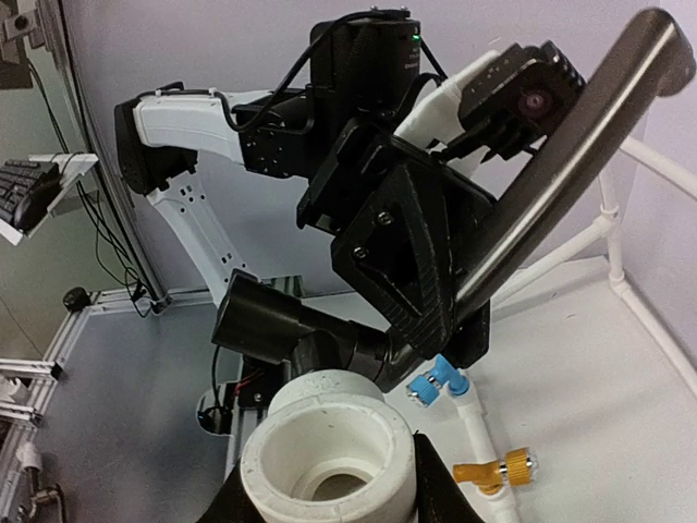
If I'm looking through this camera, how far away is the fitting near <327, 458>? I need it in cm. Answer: 8.0 centimetres
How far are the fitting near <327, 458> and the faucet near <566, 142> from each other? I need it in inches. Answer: 4.5 inches
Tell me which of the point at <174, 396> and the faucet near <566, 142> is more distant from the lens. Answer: the point at <174, 396>
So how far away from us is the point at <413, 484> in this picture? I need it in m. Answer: 0.067 metres
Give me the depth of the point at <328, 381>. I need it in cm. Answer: 9.7 centimetres
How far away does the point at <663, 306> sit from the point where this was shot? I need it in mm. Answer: 576 millimetres
